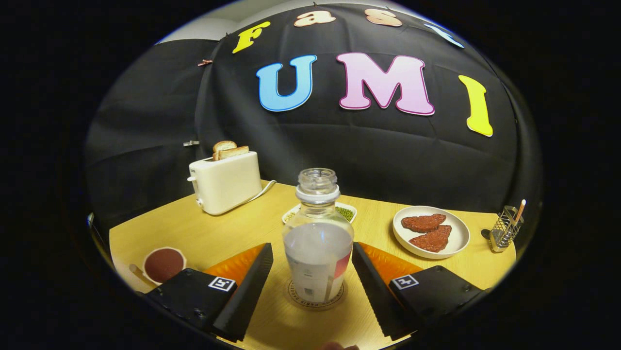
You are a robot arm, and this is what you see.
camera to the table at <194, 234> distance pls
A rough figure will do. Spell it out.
Twelve inches

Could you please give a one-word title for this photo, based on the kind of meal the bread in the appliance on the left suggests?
Breakfast

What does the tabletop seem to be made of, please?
Light wood or wood-effect laminate

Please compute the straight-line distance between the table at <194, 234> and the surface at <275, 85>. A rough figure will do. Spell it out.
Twenty-seven inches

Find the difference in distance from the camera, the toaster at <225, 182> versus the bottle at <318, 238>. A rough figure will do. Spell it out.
Eleven inches

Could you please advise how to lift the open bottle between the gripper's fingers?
Grip gently, keep it upright

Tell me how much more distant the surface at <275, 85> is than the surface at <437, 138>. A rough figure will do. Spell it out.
Six inches

